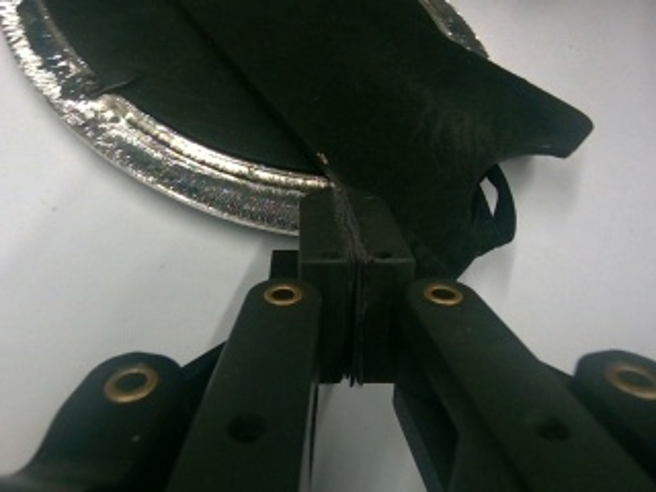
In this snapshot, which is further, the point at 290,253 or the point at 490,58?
the point at 490,58

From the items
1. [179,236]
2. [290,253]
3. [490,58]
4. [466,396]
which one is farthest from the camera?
[490,58]

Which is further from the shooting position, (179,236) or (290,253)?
(179,236)

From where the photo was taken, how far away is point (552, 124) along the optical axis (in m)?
0.122

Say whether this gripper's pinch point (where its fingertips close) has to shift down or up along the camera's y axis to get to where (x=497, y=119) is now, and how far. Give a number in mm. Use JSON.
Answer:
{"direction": "up", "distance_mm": 29}

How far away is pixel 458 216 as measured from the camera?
0.106 m

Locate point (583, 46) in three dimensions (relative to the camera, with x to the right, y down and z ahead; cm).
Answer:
(9.3, -7.3, 16.5)

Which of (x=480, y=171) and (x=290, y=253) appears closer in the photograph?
(x=290, y=253)

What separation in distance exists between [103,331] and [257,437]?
65 mm

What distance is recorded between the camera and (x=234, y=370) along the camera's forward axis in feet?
0.183

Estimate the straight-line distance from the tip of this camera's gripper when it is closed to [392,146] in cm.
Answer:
2.7

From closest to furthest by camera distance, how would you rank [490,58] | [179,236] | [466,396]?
[466,396] < [179,236] < [490,58]

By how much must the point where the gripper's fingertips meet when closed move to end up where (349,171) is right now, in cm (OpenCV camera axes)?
(0.5, -1.4, 0.1)

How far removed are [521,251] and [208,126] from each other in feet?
0.290

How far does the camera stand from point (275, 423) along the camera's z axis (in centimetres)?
4.8

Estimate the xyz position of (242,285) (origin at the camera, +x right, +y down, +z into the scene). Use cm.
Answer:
(-2.1, 1.0, 10.6)

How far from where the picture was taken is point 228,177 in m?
0.104

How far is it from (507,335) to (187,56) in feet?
0.358

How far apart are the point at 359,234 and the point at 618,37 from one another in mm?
154

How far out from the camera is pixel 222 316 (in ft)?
0.335

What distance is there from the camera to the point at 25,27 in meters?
0.118

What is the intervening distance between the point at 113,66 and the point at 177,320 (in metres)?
0.070

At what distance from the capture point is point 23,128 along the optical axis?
117 mm

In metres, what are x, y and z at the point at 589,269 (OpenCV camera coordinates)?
(0.070, 0.006, 0.122)

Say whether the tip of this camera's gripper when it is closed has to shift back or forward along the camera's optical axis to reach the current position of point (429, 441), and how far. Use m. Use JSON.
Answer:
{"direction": "back", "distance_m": 0.040}

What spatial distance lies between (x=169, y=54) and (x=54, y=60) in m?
0.029

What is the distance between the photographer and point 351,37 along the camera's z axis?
13.4 cm
